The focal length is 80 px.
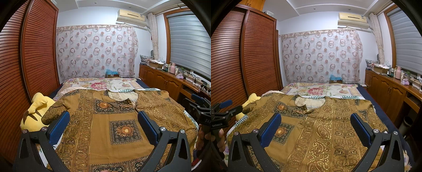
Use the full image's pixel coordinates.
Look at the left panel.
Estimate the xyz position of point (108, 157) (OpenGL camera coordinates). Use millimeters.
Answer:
(12, -173, -153)

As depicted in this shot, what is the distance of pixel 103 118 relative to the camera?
29.0 cm

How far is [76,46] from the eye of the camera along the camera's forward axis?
1826mm

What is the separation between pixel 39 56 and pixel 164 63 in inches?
94.18

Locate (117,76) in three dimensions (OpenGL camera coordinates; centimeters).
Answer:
(35.4, 30.5, -198.7)

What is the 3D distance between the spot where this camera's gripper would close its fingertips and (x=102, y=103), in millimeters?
227

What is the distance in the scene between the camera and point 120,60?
2.090 m

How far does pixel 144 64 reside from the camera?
2.002 m

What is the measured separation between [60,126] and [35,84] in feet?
2.775

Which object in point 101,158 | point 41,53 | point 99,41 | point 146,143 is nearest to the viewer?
point 101,158

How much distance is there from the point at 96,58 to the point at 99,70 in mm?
317

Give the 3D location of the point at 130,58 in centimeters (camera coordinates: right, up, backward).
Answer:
(75.5, 84.3, -208.0)

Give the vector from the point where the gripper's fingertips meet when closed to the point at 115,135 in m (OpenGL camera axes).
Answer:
(0.037, -0.107, -0.090)

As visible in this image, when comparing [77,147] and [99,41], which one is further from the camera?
[99,41]

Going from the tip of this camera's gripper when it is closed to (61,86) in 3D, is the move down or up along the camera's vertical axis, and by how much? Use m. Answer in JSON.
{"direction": "up", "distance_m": 0.082}

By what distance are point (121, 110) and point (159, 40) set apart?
238.7cm

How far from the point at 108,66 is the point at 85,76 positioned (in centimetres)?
68.5

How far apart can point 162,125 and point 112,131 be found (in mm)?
190

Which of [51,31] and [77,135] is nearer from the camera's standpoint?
[77,135]

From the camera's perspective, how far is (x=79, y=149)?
0.560 feet

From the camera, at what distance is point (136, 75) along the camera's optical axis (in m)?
2.324

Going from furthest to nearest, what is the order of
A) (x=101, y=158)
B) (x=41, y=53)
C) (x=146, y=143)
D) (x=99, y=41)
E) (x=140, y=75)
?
(x=140, y=75) → (x=99, y=41) → (x=41, y=53) → (x=146, y=143) → (x=101, y=158)

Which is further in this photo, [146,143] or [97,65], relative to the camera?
[97,65]

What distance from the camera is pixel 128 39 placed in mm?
1866

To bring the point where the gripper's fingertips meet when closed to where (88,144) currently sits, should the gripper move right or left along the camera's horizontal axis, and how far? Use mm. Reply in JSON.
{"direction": "left", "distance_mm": 42}

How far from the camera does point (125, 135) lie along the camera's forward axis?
21.8 centimetres

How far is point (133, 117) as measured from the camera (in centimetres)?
28.5
